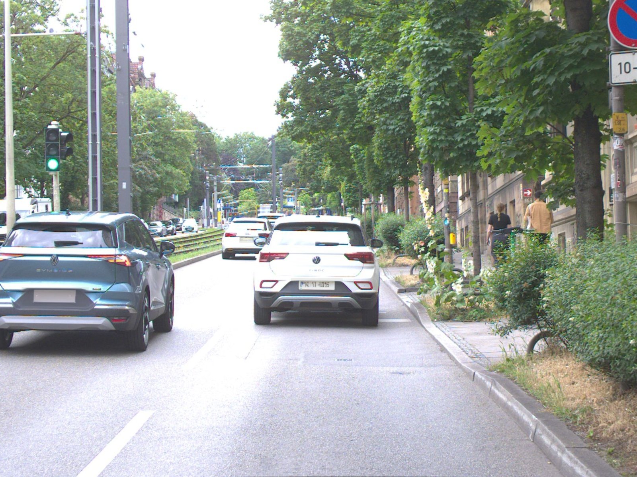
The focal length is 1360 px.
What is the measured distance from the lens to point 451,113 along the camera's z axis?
20281 mm

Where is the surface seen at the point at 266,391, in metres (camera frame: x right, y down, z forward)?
(-0.46, 1.34, 12.05)

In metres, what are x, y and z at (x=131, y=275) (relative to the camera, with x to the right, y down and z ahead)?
(-1.94, 0.38, 14.17)

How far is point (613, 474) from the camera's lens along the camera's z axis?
745 centimetres

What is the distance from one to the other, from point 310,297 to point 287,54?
2761 centimetres

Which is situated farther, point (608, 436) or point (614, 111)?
point (614, 111)

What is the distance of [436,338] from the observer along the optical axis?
17.5 m

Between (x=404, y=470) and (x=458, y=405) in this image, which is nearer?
(x=404, y=470)

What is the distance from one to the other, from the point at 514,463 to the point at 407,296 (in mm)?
17526

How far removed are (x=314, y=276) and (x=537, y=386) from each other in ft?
25.3

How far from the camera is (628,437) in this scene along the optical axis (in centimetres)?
826

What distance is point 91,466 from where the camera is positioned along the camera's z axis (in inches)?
330

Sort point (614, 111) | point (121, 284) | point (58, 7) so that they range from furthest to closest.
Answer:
point (58, 7)
point (121, 284)
point (614, 111)

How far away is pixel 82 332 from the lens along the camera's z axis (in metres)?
13.9

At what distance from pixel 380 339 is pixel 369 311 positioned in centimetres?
120

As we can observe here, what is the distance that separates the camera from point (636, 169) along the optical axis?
22942mm

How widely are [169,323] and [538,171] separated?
21.9ft

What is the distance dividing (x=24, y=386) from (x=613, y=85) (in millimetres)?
5782

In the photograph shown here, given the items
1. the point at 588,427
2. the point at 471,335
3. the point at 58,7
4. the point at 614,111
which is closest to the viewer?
the point at 588,427

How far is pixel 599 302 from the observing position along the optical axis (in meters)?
7.73

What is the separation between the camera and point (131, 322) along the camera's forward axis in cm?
1409

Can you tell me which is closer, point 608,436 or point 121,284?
point 608,436

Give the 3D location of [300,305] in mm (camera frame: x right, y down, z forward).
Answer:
(-235, 889, 18176)
